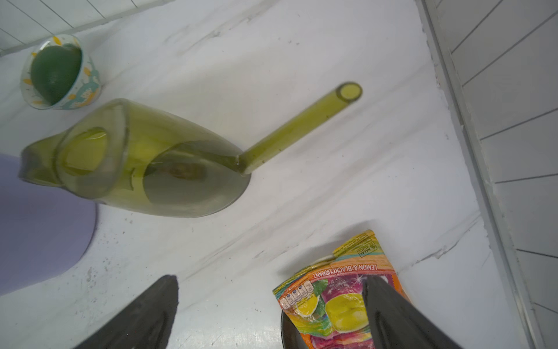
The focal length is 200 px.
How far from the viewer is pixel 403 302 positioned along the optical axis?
74 millimetres

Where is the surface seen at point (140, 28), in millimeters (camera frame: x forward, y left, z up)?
(360, 243, 252)

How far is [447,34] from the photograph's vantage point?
281 mm

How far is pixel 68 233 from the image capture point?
0.867 ft

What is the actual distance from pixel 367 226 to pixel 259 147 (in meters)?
0.17

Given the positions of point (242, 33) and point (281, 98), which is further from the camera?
point (242, 33)

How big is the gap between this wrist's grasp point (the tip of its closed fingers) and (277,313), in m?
0.19

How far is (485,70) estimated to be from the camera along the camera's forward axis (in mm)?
241

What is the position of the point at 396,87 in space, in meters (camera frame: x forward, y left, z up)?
(0.272, -0.173, 0.113)

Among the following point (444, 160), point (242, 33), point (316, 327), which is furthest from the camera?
point (242, 33)

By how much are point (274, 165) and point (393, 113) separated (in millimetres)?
175

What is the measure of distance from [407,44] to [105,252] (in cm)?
53.2

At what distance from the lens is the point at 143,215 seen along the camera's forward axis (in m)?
0.30

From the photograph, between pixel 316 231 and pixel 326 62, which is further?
pixel 326 62

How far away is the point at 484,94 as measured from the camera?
24.4 centimetres

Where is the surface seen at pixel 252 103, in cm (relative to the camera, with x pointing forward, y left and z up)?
(29.9, 2.9, 10.2)

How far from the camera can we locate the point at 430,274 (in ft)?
0.75

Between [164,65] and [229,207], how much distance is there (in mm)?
260

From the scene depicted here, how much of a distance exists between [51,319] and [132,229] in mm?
173

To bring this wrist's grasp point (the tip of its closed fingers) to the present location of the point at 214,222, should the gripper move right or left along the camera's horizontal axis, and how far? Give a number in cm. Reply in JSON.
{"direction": "left", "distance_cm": 8.2}

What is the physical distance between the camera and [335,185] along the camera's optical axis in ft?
0.86

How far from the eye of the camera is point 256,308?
25.2cm

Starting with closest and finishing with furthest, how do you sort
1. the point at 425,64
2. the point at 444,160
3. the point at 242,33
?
the point at 444,160 < the point at 425,64 < the point at 242,33

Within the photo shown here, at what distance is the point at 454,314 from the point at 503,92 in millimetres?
244

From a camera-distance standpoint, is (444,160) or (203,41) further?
(203,41)

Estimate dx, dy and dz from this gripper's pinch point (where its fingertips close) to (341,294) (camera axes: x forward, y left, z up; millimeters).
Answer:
(118, -76, -72)

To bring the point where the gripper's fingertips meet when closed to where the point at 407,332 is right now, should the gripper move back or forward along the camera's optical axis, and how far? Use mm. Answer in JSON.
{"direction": "back", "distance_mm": 29}
